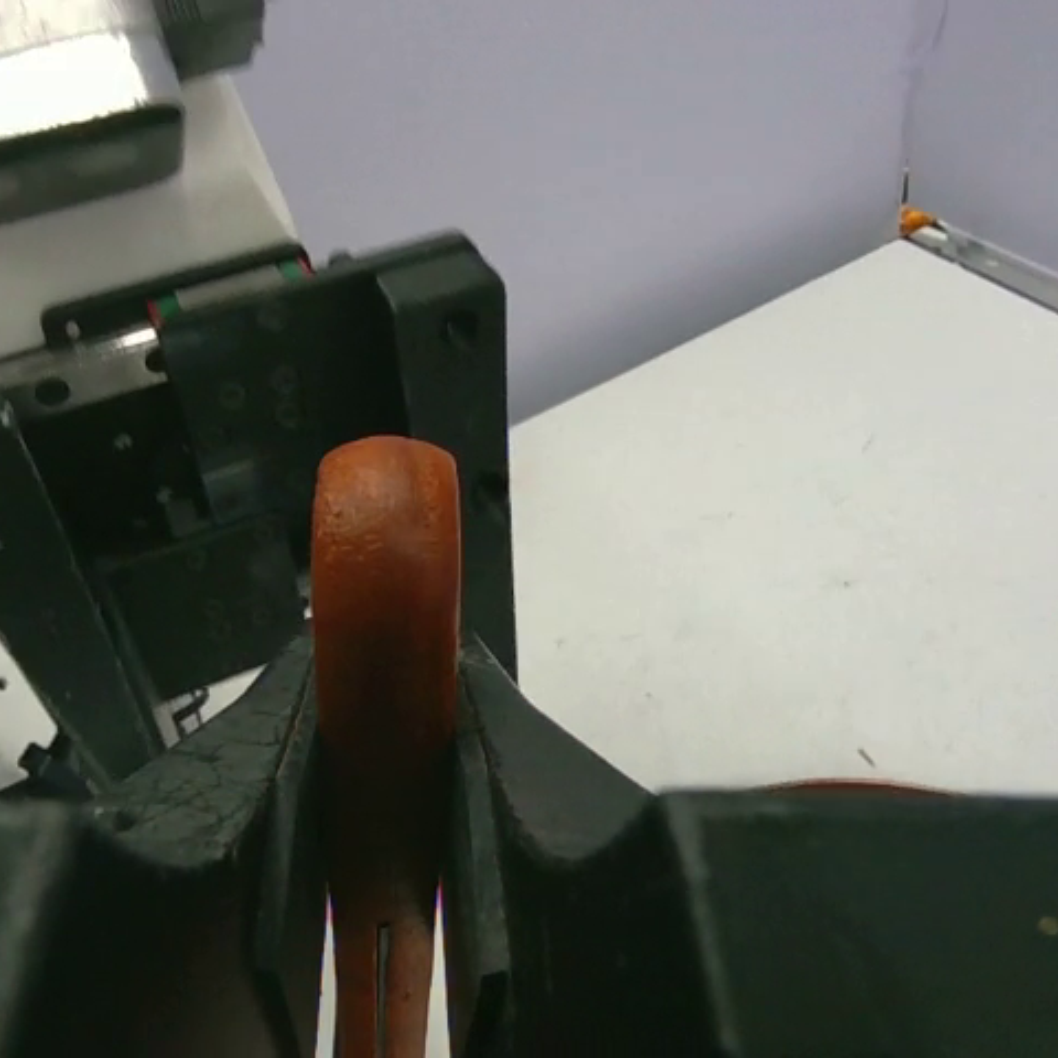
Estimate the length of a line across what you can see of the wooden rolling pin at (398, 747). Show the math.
Physical span: about 1.4 cm
Endpoints: (325, 747), (448, 747)
Apparent span = 448 - 325 = 123 px
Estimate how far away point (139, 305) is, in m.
0.170
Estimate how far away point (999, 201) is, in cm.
78.4
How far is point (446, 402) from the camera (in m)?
0.175
